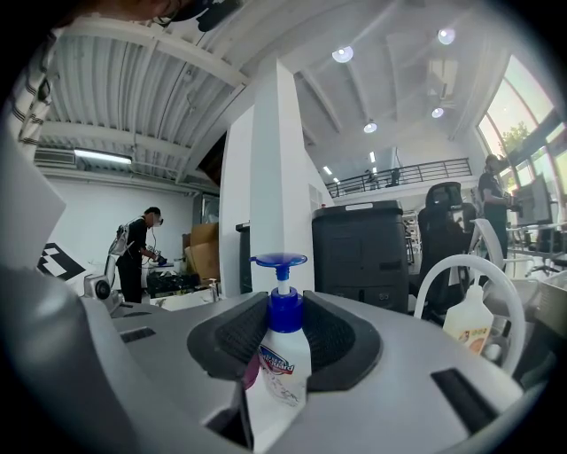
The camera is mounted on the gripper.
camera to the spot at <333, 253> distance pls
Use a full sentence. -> The z-distance from the camera to the spot at <333, 253> is 676 mm.
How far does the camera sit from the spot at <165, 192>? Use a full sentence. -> The range from the camera to the spot at <165, 192> is 2872 mm.
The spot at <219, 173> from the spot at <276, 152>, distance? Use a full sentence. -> The vector from the spot at <219, 173> to the spot at <276, 152> has a length of 2551 mm.
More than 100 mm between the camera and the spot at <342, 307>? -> No
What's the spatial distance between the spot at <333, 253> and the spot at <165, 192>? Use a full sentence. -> Taking depth into account, the spot at <333, 253> and the spot at <165, 192> are 4256 mm apart.
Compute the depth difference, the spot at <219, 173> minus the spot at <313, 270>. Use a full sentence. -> Relative to the camera, the spot at <219, 173> is deeper than the spot at <313, 270> by 1903 mm.
